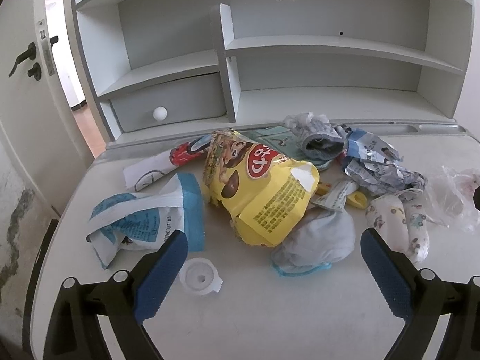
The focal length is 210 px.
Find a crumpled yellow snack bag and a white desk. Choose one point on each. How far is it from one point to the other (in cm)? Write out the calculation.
Crumpled yellow snack bag: pixel (264, 189), depth ≈ 14.2 cm
White desk: pixel (271, 328), depth ≈ 13.0 cm
Offset in the image plane ≈ 10.6 cm
Depth offset = 14.2 - 13.0 = 1.2 cm
Total distance = sqrt(offset in the image plane^2 + depth offset^2) = sqrt(10.6^2 + 1.2^2) = 10.7 cm
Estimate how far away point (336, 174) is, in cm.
24.7
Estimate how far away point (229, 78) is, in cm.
29.5
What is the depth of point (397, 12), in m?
0.319
